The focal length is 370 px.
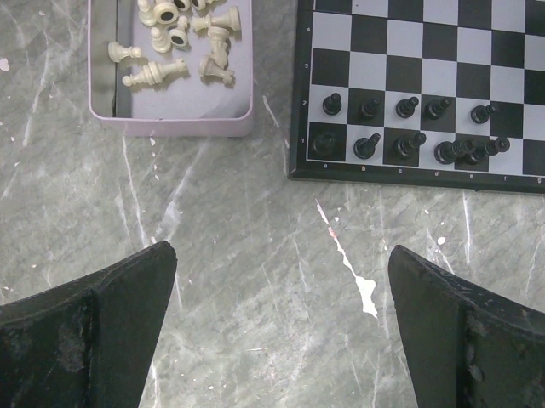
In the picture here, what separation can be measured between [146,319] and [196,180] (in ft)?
0.655

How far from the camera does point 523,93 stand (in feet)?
1.014

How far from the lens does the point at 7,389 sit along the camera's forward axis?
66mm

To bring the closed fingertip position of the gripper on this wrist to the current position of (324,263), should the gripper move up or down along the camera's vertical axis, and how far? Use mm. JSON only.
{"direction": "down", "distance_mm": 32}

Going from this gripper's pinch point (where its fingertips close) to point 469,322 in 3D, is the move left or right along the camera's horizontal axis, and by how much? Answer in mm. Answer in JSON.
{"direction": "right", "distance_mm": 40}

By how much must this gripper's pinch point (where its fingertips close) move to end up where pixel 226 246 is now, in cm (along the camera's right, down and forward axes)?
(-4.2, 1.8, 16.2)

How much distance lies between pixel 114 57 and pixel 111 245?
6.00 inches

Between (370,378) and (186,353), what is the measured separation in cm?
15.6

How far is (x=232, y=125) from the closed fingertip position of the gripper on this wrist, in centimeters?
15.6

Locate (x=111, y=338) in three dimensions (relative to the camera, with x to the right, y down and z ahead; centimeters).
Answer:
(-4.3, 3.6, 10.0)

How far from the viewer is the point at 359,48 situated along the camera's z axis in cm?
30.7

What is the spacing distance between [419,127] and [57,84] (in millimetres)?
304

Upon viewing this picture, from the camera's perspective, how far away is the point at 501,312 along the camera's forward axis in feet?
0.253

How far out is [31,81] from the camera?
31.3 centimetres

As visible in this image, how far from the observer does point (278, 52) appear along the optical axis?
1.053ft

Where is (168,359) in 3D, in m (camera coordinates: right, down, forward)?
(-0.085, 0.127, 0.305)

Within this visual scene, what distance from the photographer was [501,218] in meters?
0.320

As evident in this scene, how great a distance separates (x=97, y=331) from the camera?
0.308ft

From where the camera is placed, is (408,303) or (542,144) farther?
(542,144)

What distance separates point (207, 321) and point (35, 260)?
0.147 m

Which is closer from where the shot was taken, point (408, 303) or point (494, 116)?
point (408, 303)

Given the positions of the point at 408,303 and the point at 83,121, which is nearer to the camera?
the point at 408,303

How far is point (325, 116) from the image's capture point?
0.303 m

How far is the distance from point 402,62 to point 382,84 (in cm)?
2.7

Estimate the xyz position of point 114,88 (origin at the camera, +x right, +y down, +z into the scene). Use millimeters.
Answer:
(-130, -95, 311)
